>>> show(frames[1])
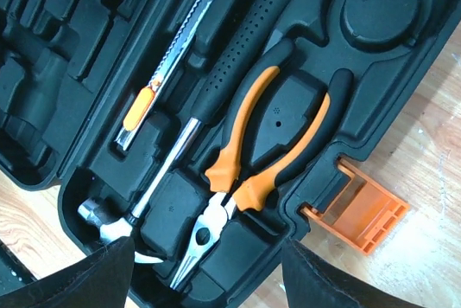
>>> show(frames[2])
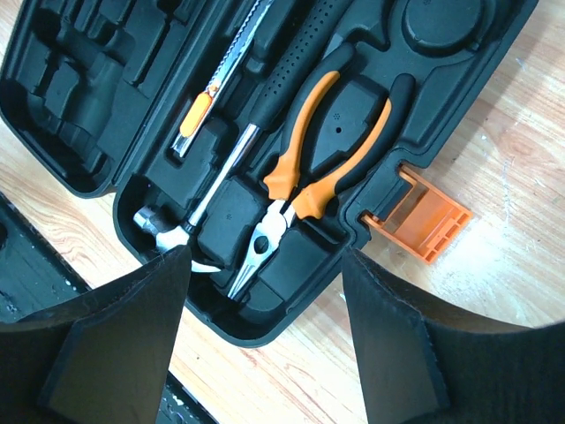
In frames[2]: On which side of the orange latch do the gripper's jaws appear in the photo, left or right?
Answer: left
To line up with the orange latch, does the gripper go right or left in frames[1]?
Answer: right
